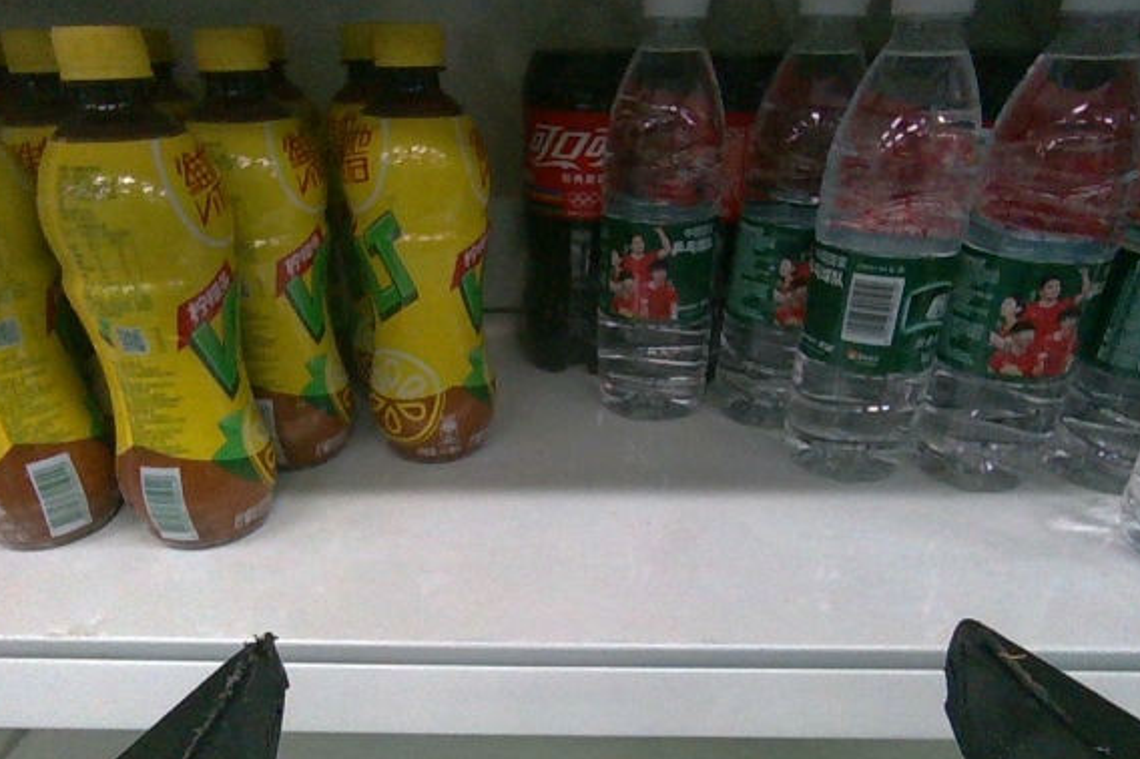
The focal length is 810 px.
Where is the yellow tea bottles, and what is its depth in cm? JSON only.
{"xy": [161, 294], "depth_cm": 29.8}
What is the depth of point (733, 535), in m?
0.373
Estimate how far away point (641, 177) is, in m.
0.407
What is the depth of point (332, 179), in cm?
37.8
